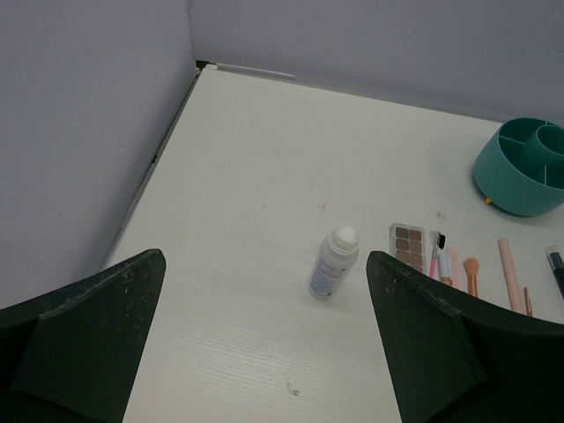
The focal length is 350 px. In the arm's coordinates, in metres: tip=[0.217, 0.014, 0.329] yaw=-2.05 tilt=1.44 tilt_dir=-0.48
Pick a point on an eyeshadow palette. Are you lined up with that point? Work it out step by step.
Eyeshadow palette: at (406, 238)
Going straight down, the gripper lands at: (259, 368)
Offset right in the picture ≈ 0.219 m
Offset up in the picture ≈ 0.189 m
Picture right, in the arm's axes = (cos(yaw), sin(yaw)) = (cos(-2.05), sin(-2.05)) = (-0.461, -0.887)
Picture up, in the arm's axes = (-sin(yaw), cos(yaw)) = (0.887, -0.461)
Move = offset right * picture right + offset up * picture up = 0.219 * (-0.461, -0.887) + 0.189 * (0.887, -0.461) = (0.067, -0.281) m
Target = tip + move = (0.217, 0.014) + (0.067, -0.281) = (0.284, -0.267) m
Length of the move = sqrt(0.067^2 + (-0.281)^2) = 0.289 m
Lined up (within 0.02 m)? 0.289 >= 0.02, so no
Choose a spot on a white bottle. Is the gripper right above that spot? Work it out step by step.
White bottle: at (337, 256)
Going straight down, the gripper lands at: (259, 368)
Offset right in the picture ≈ 0.077 m
Offset up in the picture ≈ 0.091 m
Picture right, in the arm's axes = (cos(yaw), sin(yaw)) = (cos(-2.05), sin(-2.05)) = (-0.461, -0.887)
Picture up, in the arm's axes = (-sin(yaw), cos(yaw)) = (0.887, -0.461)
Move = offset right * picture right + offset up * picture up = 0.077 * (-0.461, -0.887) + 0.091 * (0.887, -0.461) = (0.045, -0.110) m
Target = tip + move = (0.217, 0.014) + (0.045, -0.110) = (0.262, -0.096) m
Length of the move = sqrt(0.045^2 + (-0.110)^2) = 0.119 m
Lined up (within 0.02 m)? 0.119 >= 0.02, so no
